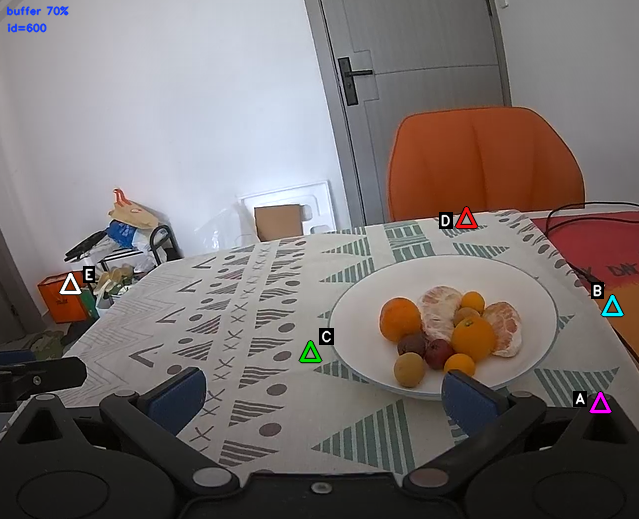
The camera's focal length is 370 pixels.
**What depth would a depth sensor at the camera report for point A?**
67 millimeters.

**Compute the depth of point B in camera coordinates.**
307 millimeters.

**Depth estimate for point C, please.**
353 millimeters.

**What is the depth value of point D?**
573 millimeters.

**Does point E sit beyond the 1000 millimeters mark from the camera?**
Yes.

